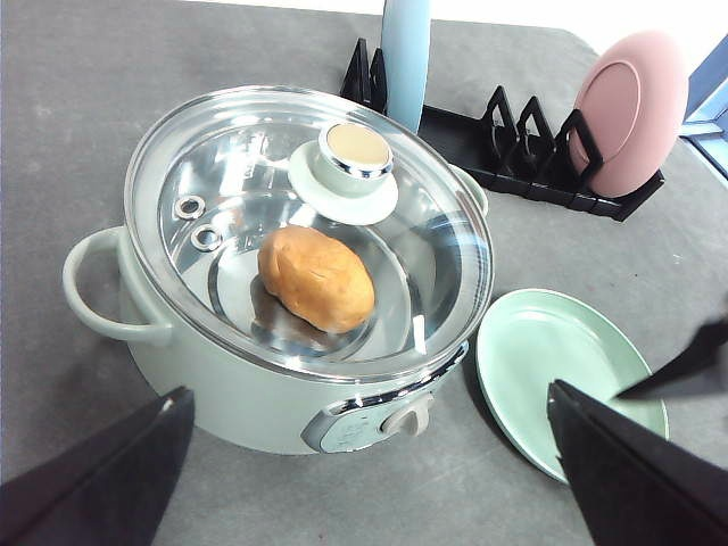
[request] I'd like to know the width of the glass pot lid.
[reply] about 242 millimeters
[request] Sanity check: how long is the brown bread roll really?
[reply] about 92 millimeters
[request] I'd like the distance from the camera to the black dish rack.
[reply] about 662 millimeters
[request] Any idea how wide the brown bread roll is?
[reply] about 62 millimeters
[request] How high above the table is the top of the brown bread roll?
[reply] about 107 millimeters
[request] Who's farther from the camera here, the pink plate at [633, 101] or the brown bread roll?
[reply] the pink plate
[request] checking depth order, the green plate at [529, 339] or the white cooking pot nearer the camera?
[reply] the white cooking pot
